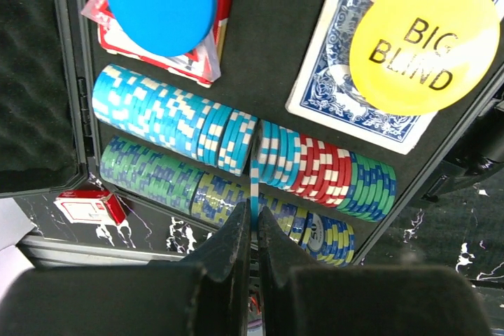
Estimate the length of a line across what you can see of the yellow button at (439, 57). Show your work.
Physical size ≈ 5.0 cm
Opposite edges: (350, 57), (493, 57)
Size in the image = 493 − 350 = 143 px
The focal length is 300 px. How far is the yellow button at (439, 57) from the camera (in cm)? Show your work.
Depth = focal length × physical size ÷ size in the image = 300 × 5.0 ÷ 143 = 10.5 cm
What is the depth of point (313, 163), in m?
0.164
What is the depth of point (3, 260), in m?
0.427
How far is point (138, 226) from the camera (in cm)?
34.9
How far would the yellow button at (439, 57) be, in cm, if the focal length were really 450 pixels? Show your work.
Depth = focal length × physical size ÷ size in the image = 450 × 5.0 ÷ 143 = 15.7 cm
